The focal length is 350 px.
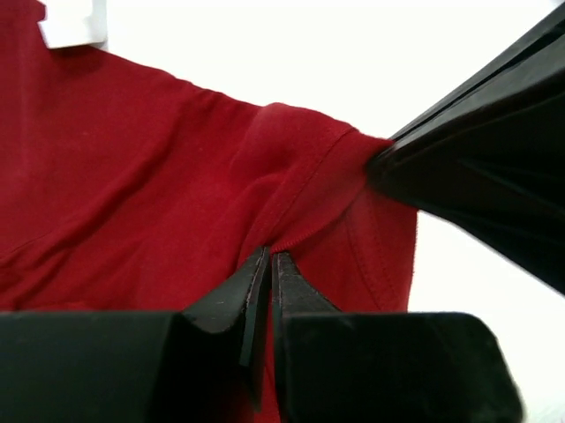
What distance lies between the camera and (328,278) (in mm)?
148

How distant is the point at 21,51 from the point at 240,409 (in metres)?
0.271

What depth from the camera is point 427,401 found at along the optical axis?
29 millimetres

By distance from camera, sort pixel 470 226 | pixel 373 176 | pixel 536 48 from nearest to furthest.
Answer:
pixel 536 48, pixel 470 226, pixel 373 176

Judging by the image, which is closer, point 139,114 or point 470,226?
point 470,226

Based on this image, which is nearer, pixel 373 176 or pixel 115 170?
pixel 373 176

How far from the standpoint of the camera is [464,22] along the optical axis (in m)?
0.231

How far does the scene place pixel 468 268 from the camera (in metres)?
0.207

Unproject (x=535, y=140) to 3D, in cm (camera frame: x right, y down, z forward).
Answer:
(5.1, -1.6, 7.0)

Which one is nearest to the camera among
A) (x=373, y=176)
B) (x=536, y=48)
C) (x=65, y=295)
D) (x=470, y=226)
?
(x=536, y=48)

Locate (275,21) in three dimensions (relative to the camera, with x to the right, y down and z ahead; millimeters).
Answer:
(-6, -133, 233)

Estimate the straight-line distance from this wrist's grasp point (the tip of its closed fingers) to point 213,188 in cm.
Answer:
8.0

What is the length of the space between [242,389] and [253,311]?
0.065 ft

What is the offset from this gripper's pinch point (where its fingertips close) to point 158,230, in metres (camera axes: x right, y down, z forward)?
(-0.071, -0.008, 0.061)

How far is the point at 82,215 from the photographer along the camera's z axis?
8.26 inches

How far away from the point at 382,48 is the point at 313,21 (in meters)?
0.050

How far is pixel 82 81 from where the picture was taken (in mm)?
227

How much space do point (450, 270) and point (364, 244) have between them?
0.097 meters

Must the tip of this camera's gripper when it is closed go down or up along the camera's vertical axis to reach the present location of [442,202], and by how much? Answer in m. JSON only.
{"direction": "up", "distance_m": 0.020}

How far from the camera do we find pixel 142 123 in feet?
0.727

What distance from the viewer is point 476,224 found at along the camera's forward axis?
3.80 inches

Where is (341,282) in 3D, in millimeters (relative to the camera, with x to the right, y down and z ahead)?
(24, 28, 147)

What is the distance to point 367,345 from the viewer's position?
32 millimetres

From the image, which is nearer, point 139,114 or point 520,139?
point 520,139

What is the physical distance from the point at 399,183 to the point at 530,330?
0.160 m

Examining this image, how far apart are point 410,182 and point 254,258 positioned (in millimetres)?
59

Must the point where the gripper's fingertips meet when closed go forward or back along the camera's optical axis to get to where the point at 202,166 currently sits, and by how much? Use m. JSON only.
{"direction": "forward", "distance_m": 0.068}
